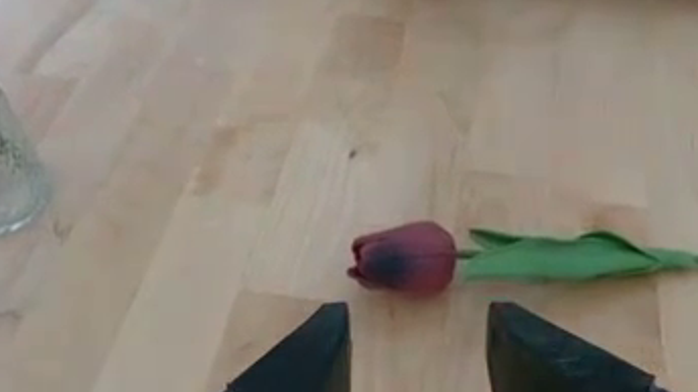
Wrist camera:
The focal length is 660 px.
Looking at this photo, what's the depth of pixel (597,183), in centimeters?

It's about 33.8 centimeters away.

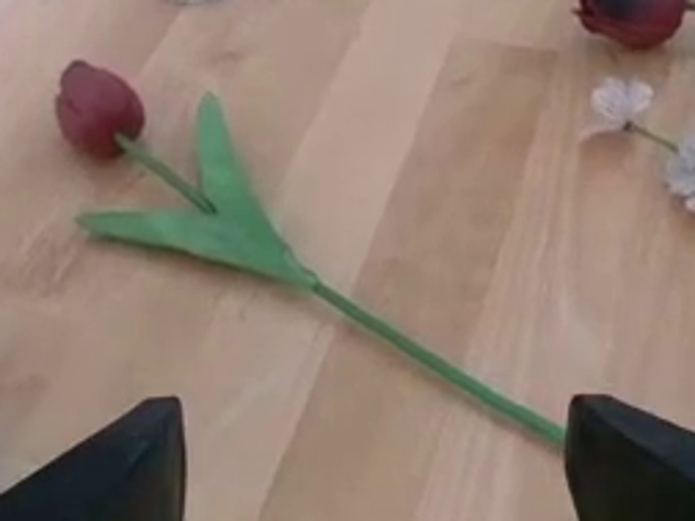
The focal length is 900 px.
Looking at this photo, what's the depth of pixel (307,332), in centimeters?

It's about 32.3 centimeters away.

